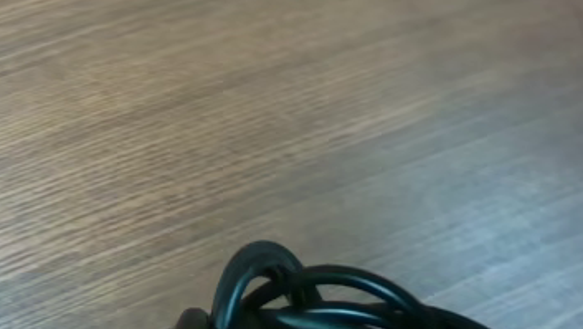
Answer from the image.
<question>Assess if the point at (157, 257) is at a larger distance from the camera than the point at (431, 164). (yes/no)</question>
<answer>no</answer>
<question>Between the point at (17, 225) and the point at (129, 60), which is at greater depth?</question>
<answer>When the point at (17, 225) and the point at (129, 60) are compared by camera distance, the farther is the point at (129, 60).</answer>
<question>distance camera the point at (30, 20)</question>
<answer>Looking through the camera, the point at (30, 20) is about 27.2 centimeters away.</answer>
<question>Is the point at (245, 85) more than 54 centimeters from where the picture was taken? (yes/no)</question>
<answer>no</answer>
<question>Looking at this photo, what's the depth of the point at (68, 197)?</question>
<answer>The estimated depth of the point at (68, 197) from the camera is 24.6 centimeters.</answer>
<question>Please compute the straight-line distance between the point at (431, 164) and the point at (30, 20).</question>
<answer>The point at (431, 164) and the point at (30, 20) are 22.8 centimeters apart.</answer>
